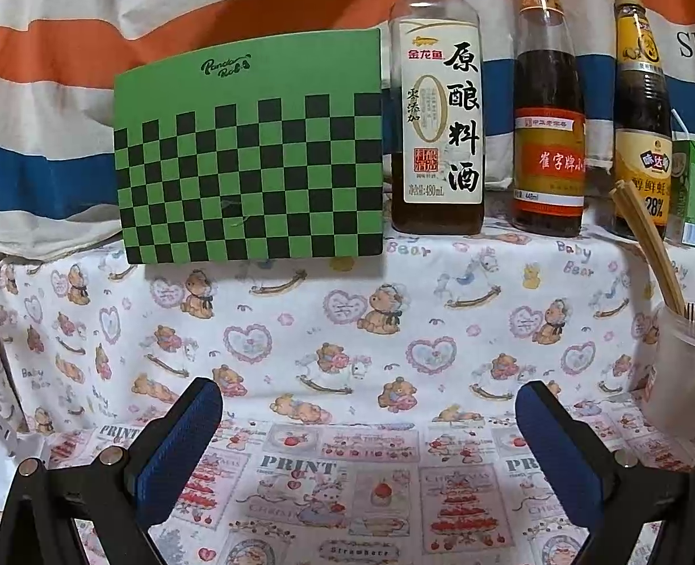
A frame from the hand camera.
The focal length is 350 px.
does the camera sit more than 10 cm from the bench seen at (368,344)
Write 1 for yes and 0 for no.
1
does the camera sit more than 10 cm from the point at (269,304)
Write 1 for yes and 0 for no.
1
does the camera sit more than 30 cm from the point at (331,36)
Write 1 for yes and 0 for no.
0
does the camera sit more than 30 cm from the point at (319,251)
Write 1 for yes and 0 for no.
0
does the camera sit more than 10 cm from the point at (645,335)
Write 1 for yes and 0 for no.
1
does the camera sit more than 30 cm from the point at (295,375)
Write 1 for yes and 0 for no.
0
